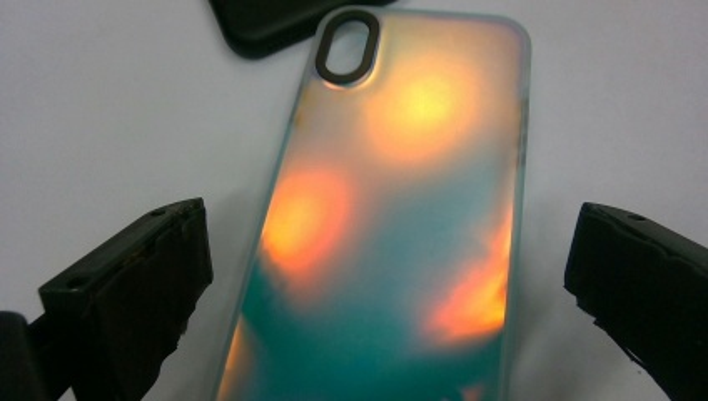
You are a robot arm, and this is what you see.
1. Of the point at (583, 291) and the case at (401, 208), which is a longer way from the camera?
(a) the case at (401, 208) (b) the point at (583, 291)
(a)
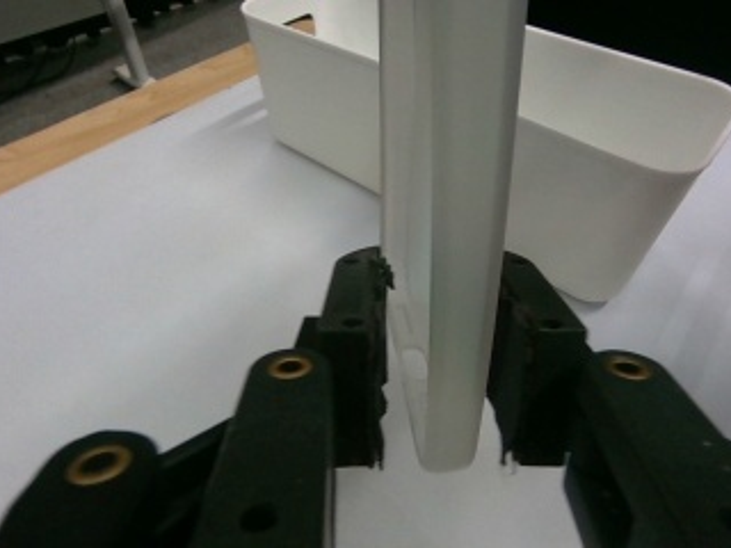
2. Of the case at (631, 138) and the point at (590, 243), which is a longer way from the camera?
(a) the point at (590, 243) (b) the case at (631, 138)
(b)
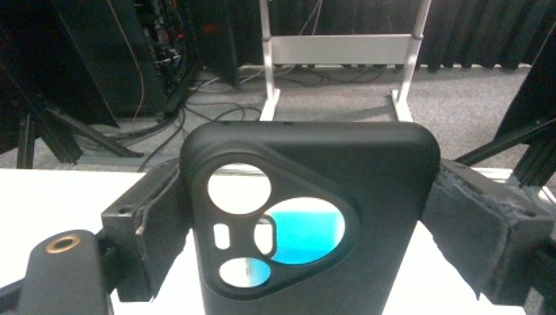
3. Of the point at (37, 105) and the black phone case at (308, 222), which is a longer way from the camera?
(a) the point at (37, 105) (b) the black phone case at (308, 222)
(a)
